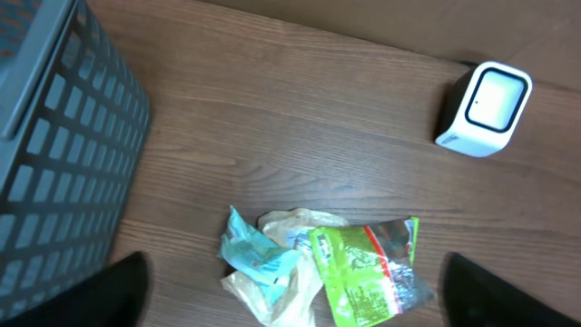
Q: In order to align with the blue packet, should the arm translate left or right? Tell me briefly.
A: It's left for the blue packet.
